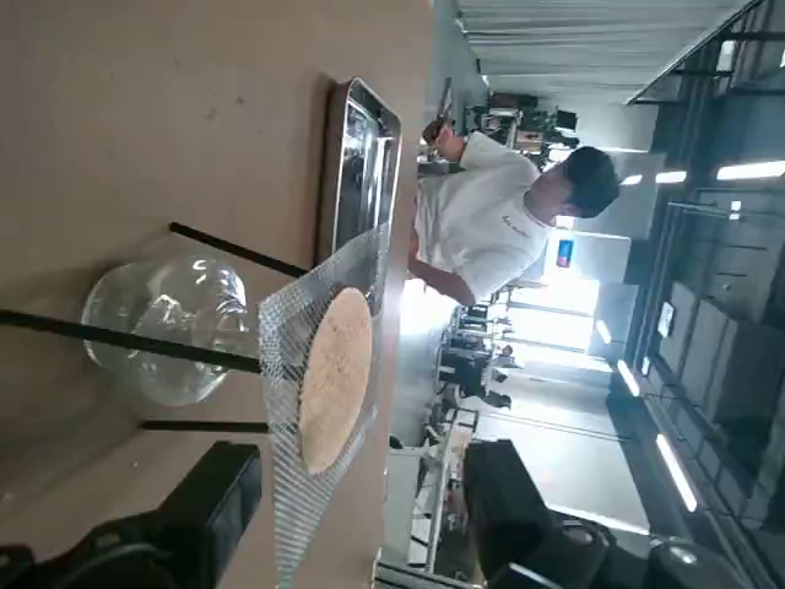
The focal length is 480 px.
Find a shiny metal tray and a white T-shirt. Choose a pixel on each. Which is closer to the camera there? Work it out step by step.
Shiny metal tray: pixel (363, 129), depth ≈ 55.0 cm
White T-shirt: pixel (475, 227), depth ≈ 158.6 cm
Depths: 55.0 < 158.6
Closer: shiny metal tray
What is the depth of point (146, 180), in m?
0.251
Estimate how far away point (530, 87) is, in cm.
570.9
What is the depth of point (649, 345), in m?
5.608
